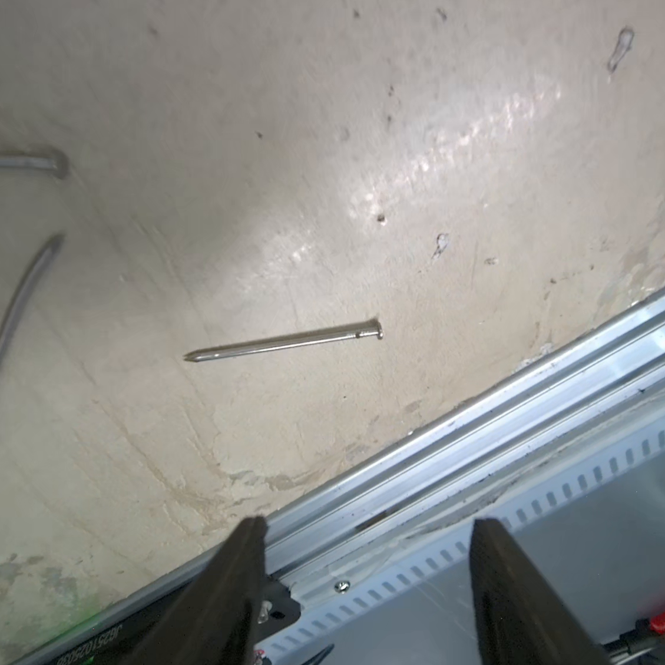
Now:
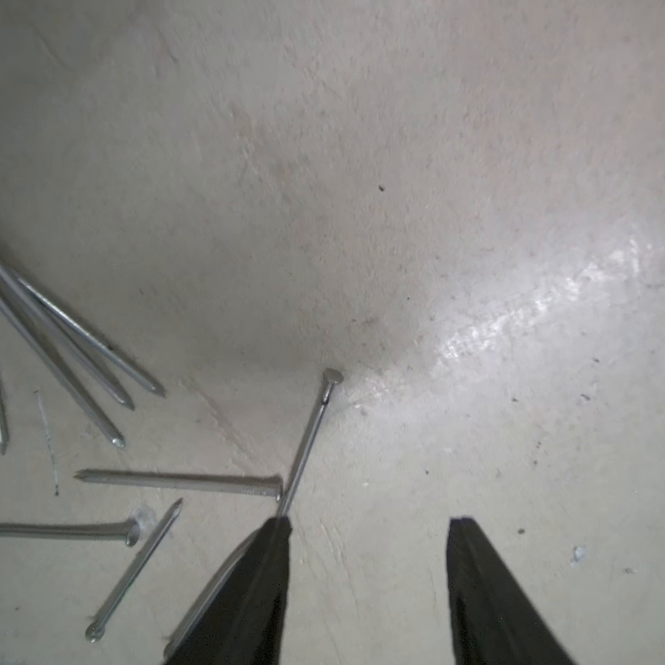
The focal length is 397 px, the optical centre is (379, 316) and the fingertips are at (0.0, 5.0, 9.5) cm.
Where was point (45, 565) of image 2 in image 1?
out of view
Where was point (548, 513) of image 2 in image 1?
[409, 191]
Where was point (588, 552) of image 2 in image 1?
[451, 241]
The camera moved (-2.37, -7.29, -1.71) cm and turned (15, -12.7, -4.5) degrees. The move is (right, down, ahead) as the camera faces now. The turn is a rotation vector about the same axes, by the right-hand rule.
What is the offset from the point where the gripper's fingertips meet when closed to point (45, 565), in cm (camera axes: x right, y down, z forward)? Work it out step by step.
In image 1: out of view, so can't triangulate
Depth ≈ 15.5 cm
Right of the camera ≈ -13.1 cm
Down from the camera ≈ 9.2 cm
From the fingertips = (right, down, depth) - fingertips = (-13.1, 9.2, 15.5) - (0.0, 5.0, 9.5) = (-13.1, 4.2, 6.0) cm
Is that point where the fingertips would close? no
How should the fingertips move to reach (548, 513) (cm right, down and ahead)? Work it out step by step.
In image 1: (409, 191)
Lens distortion: small, but non-square pixels can throw off triangulation
Depth ≈ 15.1 cm
Right of the camera ≈ 6.4 cm
Down from the camera ≈ 7.0 cm
From the fingertips = (right, down, depth) - fingertips = (6.4, 7.0, 15.1) - (0.0, 5.0, 9.5) = (6.4, 2.0, 5.6) cm
Is that point where the fingertips would close? no
